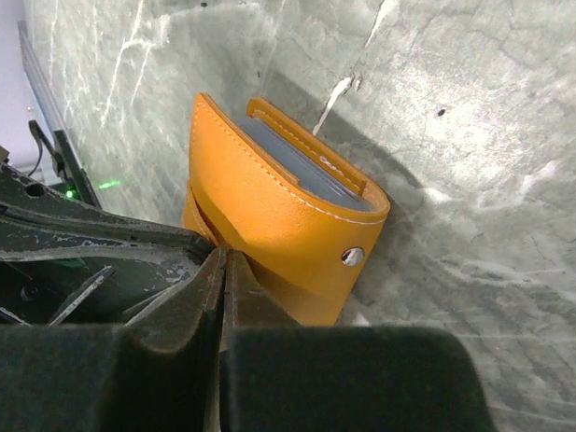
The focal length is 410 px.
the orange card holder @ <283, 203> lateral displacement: right 1.7 centimetres
